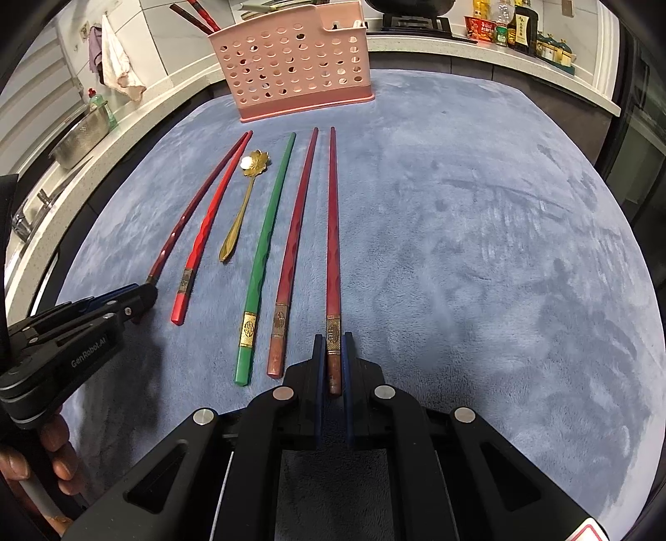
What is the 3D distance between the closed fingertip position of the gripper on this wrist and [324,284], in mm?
37

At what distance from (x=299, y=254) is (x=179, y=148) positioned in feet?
1.042

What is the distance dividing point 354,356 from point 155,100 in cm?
86.9

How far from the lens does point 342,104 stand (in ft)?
0.887

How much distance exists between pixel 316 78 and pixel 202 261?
25.2cm

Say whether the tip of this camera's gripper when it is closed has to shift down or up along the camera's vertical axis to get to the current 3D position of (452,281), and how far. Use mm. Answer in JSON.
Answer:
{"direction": "up", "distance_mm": 36}

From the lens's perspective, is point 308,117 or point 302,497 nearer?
point 302,497

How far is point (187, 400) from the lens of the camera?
0.385 feet

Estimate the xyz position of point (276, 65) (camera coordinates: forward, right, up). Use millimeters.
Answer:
(221, -69, 254)

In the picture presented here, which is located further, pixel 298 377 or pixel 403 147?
pixel 403 147

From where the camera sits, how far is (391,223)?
158 mm

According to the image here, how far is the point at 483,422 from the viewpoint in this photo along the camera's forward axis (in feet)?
0.186

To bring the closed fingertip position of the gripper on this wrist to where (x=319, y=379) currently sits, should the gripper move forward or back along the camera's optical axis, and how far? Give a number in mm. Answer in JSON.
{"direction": "back", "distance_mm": 44}

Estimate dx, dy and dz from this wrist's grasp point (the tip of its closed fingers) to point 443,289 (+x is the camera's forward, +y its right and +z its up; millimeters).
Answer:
(0, 57, 32)

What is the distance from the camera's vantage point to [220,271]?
16.0 centimetres

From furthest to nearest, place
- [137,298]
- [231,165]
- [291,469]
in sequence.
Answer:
[231,165] > [137,298] > [291,469]

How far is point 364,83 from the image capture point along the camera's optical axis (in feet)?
0.820

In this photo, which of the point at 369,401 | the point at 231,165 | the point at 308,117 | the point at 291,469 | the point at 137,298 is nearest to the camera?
the point at 369,401

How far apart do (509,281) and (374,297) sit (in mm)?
81

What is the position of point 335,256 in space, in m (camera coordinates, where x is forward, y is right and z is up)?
(0.151, 0.000, 0.014)

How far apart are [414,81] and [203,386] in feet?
1.494

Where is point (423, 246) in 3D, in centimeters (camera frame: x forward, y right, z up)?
(14.5, 5.2, 1.9)

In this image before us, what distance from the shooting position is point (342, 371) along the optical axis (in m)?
0.098

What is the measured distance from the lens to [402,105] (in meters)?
0.250

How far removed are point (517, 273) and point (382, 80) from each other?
14.24 inches

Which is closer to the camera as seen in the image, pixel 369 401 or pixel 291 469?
pixel 369 401

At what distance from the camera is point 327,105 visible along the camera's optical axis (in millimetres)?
271
